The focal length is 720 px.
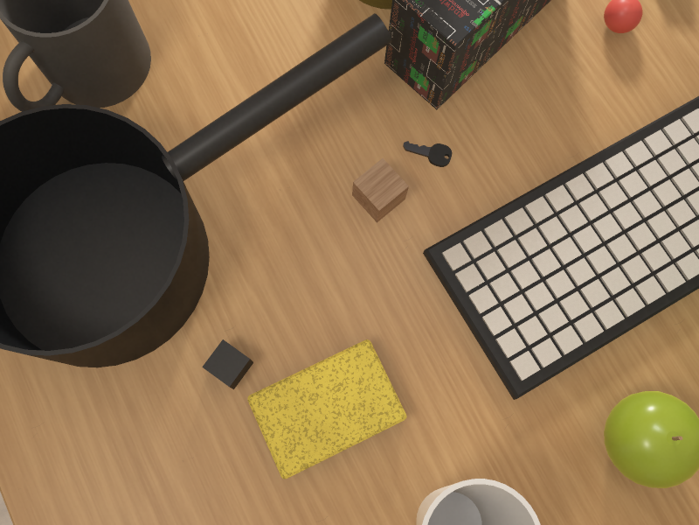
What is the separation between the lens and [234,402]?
0.535 m

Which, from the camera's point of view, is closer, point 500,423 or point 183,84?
point 500,423

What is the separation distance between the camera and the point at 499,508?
1.524ft

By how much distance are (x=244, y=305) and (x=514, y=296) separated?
0.674ft

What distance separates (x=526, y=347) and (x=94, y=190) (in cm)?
35.5

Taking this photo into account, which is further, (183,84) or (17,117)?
(183,84)

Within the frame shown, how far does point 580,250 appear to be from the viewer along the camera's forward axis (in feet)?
1.821

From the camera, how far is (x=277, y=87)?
478mm

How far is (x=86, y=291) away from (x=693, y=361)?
465 mm

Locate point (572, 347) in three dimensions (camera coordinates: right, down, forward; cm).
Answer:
(16.5, 6.3, 53.3)

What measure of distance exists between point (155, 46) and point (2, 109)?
13.4 cm

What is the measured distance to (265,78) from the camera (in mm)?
601

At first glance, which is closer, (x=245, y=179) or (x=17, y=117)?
(x=17, y=117)

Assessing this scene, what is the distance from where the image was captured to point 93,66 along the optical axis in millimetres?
533

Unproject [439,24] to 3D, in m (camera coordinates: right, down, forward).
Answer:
(0.063, -0.166, 0.505)

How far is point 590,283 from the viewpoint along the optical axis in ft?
1.790

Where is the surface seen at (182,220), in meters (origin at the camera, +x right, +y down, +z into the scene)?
(-0.131, -0.032, 0.565)

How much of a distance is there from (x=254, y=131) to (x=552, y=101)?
0.865ft

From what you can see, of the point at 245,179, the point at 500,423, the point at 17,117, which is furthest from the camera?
the point at 245,179

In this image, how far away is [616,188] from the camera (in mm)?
565

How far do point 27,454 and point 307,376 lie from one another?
0.692 feet

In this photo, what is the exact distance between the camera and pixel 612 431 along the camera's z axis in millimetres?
499

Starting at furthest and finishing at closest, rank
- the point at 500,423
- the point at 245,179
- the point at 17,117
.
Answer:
the point at 245,179 → the point at 500,423 → the point at 17,117
